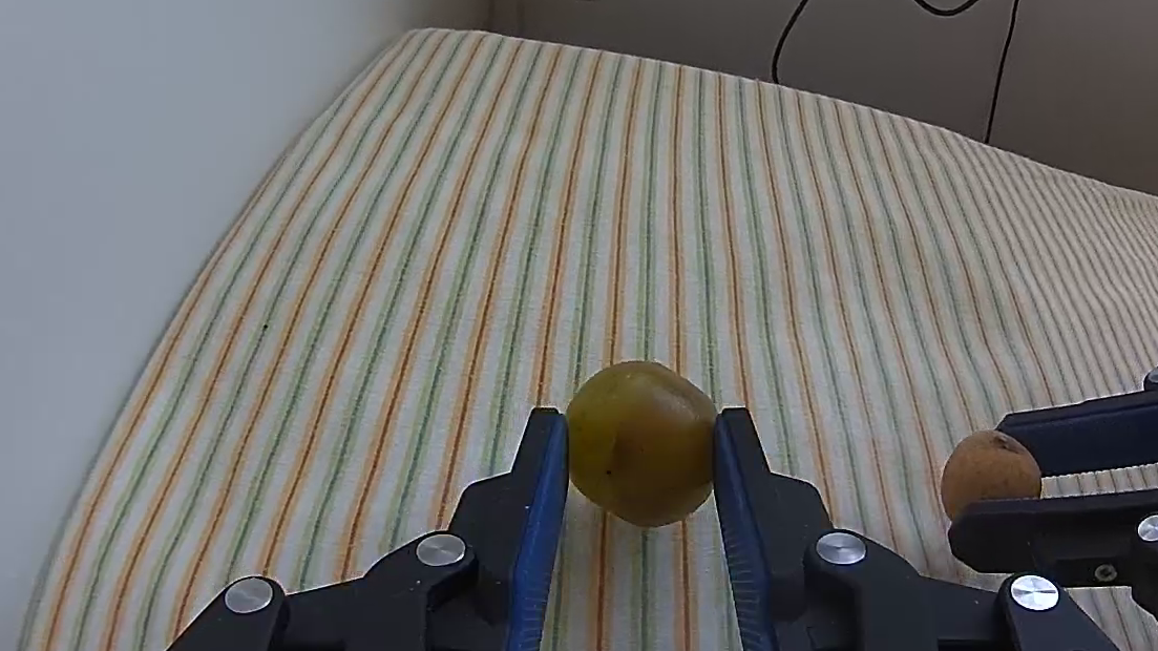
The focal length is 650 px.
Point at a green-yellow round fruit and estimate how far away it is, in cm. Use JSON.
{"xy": [640, 441], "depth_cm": 11.5}
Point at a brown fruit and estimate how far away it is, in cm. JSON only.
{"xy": [986, 469], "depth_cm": 12.8}
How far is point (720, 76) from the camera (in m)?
0.287
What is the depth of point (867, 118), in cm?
28.5
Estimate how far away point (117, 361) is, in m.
0.128
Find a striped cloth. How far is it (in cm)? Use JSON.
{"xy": [548, 215], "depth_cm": 20.4}
